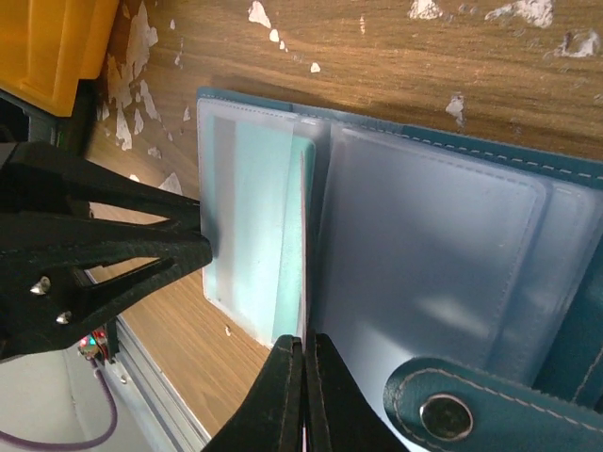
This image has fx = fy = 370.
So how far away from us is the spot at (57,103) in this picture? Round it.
Around 23 centimetres.

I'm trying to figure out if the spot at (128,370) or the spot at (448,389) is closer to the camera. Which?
The nearer one is the spot at (448,389).

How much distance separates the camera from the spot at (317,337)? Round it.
Estimated at 9 centimetres.

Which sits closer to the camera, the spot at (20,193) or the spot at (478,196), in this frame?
The spot at (478,196) is closer to the camera.

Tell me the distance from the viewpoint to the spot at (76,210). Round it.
16 centimetres.

